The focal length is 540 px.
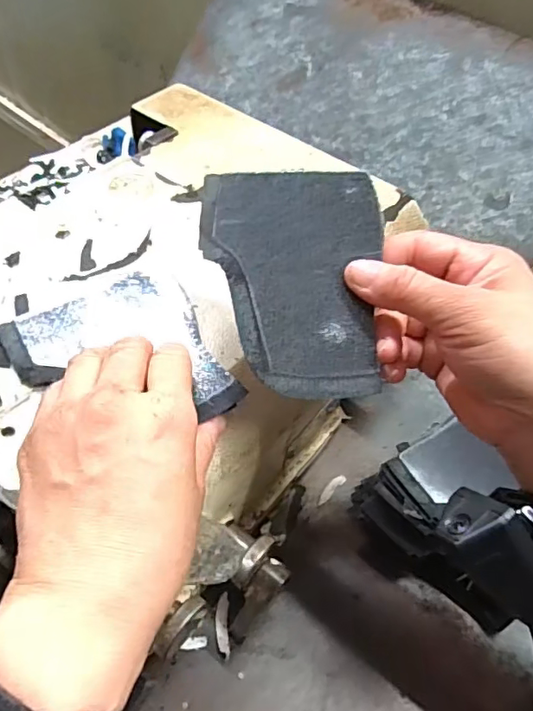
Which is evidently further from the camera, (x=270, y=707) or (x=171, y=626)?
(x=270, y=707)

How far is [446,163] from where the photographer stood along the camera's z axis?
48.9 centimetres

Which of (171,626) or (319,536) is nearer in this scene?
(171,626)

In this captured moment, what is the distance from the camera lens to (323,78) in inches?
21.01

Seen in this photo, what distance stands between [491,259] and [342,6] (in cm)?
40.6

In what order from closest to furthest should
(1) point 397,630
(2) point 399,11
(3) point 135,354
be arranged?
(3) point 135,354
(1) point 397,630
(2) point 399,11

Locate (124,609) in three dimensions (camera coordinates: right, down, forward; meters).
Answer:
(-0.047, 0.084, 0.180)

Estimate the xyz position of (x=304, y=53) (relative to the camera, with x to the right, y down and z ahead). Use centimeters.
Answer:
(3.7, -30.1, 54.1)

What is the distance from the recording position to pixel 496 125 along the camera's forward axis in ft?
1.543

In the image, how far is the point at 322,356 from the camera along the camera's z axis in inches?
10.04

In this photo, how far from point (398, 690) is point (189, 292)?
27.6 cm

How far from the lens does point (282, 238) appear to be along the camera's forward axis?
26.6 centimetres

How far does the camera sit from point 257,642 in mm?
344

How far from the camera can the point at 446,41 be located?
0.486 metres

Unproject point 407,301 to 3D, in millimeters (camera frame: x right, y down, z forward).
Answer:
(61, -23, 237)

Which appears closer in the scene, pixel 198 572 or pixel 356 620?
pixel 198 572

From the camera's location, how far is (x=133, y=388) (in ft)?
0.704

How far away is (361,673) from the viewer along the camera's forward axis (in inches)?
13.40

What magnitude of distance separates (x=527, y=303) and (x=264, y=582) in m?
0.209

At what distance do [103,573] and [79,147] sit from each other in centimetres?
56.3

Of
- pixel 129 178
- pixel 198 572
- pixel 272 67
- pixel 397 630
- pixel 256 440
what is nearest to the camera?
pixel 198 572

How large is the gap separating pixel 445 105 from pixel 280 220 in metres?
0.311

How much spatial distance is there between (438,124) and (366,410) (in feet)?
0.874
